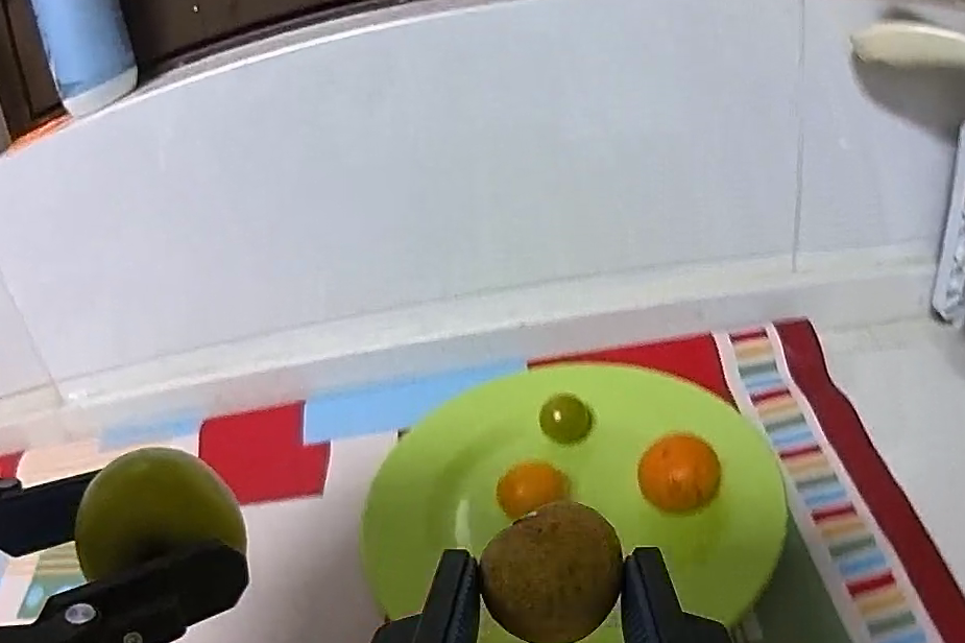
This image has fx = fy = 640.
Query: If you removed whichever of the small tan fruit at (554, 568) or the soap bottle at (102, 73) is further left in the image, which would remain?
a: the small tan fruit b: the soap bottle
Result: a
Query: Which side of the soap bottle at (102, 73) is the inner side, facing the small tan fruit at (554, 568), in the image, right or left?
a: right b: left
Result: a
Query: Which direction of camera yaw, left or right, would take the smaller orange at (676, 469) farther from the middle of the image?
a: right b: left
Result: b
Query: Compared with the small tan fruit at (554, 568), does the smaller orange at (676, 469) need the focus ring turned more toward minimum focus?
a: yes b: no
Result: b
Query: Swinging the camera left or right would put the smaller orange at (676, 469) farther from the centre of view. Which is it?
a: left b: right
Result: a
